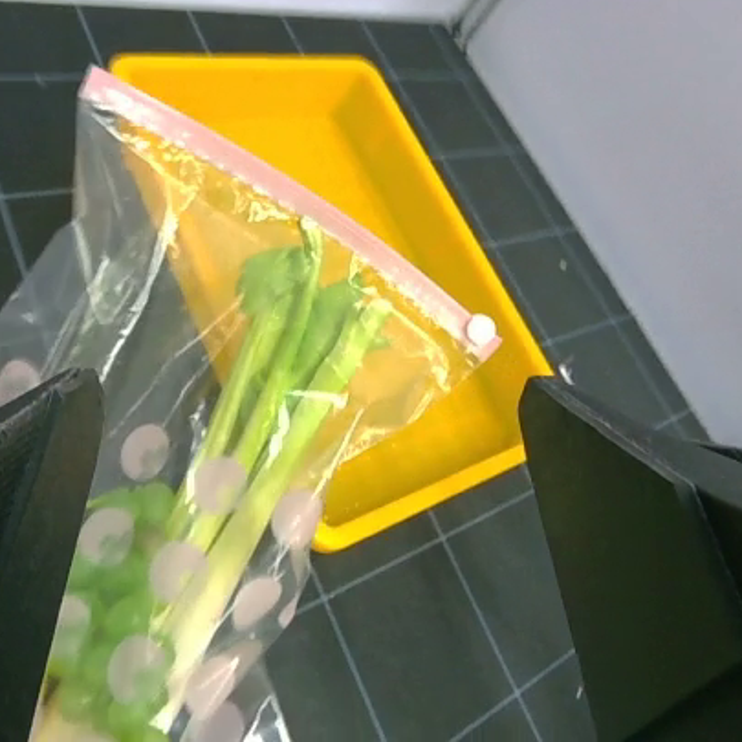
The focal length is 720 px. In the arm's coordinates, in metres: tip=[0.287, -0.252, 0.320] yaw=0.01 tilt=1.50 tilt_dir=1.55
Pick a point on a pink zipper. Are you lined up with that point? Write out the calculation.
Pink zipper: pixel (103, 87)
Going straight down, the gripper lands at: (105, 608)
Gap right in the image ≈ -0.055 m
Gap up in the image ≈ 0.218 m
Image right, in the arm's axes = (cos(yaw), sin(yaw)) = (cos(0.01), sin(0.01)) = (1.000, 0.010)
Image up, in the arm's axes = (-sin(yaw), cos(yaw)) = (-0.010, 1.000)
Move = gap right × image right + gap up × image up = -0.055 × (1.000, 0.010) + 0.218 × (-0.010, 1.000) = (-0.057, 0.217) m
Goal = tip + move = (0.287, -0.252) + (-0.057, 0.217) = (0.230, -0.035) m
Distance to move = √((-0.057)² + 0.217²) = 0.224 m
Lined up (within 0.02 m)? 0.224 ≥ 0.02, so no
